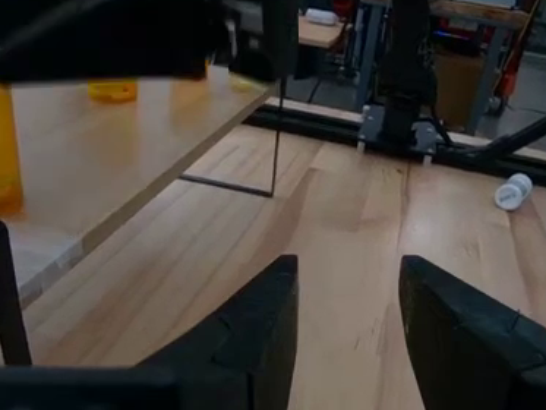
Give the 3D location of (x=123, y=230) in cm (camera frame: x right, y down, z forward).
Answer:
(-15.1, 2.6, 49.7)

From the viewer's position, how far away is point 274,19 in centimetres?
18.6

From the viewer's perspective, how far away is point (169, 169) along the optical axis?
0.973 ft

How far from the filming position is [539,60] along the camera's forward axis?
16.242ft

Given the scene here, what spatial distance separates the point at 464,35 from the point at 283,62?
2.824 m

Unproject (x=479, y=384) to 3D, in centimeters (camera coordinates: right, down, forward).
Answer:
(3.0, 2.6, 6.7)

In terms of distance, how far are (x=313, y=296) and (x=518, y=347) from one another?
37.5 cm

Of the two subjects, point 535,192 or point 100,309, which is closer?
point 100,309

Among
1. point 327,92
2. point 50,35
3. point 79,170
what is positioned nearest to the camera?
point 50,35

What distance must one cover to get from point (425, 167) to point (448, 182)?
51mm

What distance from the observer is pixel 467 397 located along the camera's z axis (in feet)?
0.233

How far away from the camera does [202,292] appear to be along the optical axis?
0.424m

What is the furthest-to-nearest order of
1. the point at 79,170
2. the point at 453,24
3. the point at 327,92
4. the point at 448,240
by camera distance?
the point at 327,92 → the point at 453,24 → the point at 448,240 → the point at 79,170

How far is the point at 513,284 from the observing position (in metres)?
0.473

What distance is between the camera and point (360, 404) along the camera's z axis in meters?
0.332

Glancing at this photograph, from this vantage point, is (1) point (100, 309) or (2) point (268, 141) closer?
(1) point (100, 309)

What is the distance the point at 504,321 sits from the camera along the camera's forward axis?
7.1cm

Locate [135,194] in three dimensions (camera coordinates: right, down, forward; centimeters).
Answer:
(-7.4, -0.6, 26.4)

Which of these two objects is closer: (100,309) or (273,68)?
(273,68)

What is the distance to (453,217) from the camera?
593 millimetres

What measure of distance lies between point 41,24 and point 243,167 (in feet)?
1.603

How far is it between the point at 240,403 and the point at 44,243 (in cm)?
18.9

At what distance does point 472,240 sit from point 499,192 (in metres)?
0.136
